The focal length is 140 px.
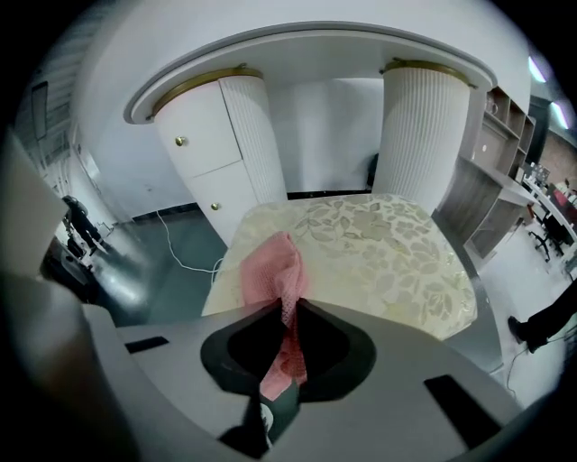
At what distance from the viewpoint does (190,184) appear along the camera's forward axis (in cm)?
38.6

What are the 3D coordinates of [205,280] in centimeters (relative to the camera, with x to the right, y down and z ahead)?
(-47.9, 27.3, 66.6)

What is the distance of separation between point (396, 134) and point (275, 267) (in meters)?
0.513

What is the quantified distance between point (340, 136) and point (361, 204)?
0.684 metres

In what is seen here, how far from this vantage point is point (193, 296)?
61.1 centimetres

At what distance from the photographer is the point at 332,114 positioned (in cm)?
57.4

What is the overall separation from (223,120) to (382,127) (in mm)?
523

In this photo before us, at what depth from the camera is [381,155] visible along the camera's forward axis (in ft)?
1.384

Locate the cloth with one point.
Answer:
(275, 272)

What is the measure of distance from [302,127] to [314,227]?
2.431ft

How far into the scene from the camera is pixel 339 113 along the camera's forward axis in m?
0.563

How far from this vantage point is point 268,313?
0.084 meters

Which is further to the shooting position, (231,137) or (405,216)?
(231,137)

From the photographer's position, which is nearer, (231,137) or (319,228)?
(319,228)

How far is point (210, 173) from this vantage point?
35.3 centimetres

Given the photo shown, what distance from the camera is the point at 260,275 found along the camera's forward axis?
12.7 cm

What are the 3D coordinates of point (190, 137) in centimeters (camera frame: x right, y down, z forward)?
(-26.1, -24.6, 26.6)

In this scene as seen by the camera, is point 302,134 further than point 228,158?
Yes
